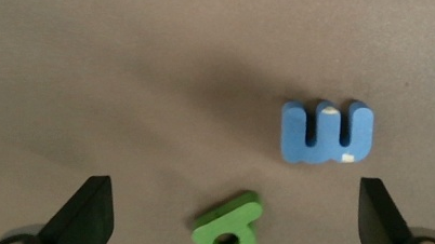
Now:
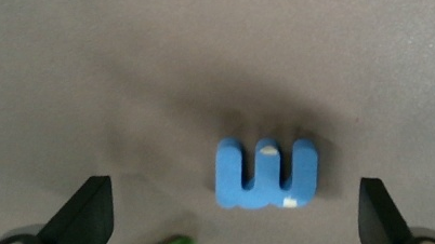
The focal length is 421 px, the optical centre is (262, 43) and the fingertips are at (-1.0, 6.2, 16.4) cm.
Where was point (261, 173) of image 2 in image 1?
[322, 132]
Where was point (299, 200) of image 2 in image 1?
[356, 155]
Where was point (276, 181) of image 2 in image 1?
[336, 139]
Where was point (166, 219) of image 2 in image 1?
[235, 175]
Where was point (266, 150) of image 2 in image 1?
[327, 110]
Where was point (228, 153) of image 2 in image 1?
[292, 115]
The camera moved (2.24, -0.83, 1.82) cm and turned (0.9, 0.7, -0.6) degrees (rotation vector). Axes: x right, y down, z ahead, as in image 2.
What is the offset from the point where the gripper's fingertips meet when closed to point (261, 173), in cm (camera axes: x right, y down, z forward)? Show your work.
Match in image 1: (322, 132)
Lens distortion: small
With the camera's turn undone = (322, 132) rotated by (-0.9, -0.7, 0.6) degrees = (316, 139)
Shift in x = 316 - 261 = 55 px
Pixels from centre = 316 - 262 = 54 px
Depth = (focal length × move right - pixels from centre × move ahead) / shift = (421 × 2.24 - 54 × 1.82) / 55 = (943.04 - 98.28) / 55 = 844.76 / 55 = 15.4 cm
Right of the camera = (x - centre x) × depth / focal length = (261 - 262) × 15.4 / 421 = 0.0 cm
Down from the camera = (y - centre y) × depth / focal length = (173 - 43) × 15.4 / 421 = 4.8 cm
From the fingertips = (right, down, depth) - fingertips = (0.0, 4.8, 15.4) - (-1.0, 6.2, 16.4) = (1.0, -1.4, -1.0) cm
Between the fingers? maybe
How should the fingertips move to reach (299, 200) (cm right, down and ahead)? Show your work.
Match in image 1: (356, 155)
Lens distortion: small
With the camera's turn undone = (356, 155) rotated by (-0.9, -0.7, 0.6) degrees = (350, 163)
Shift in x = 350 - 299 = 51 px
Pixels from centre = 350 - 262 = 88 px
Depth = (focal length × move right - pixels from centre × move ahead) / shift = (421 × 2.24 - 88 × 1.82) / 51 = (943.04 - 160.16) / 51 = 782.88 / 51 = 15.4 cm
Right of the camera = (x - centre x) × depth / focal length = (299 - 262) × 15.4 / 421 = 1.4 cm
Down from the camera = (y - centre y) × depth / focal length = (200 - 43) × 15.4 / 421 = 5.7 cm
From the fingertips = (right, down, depth) - fingertips = (1.4, 5.7, 15.4) - (-1.0, 6.2, 16.4) = (2.4, -0.5, -1.0) cm
Between the fingers? maybe
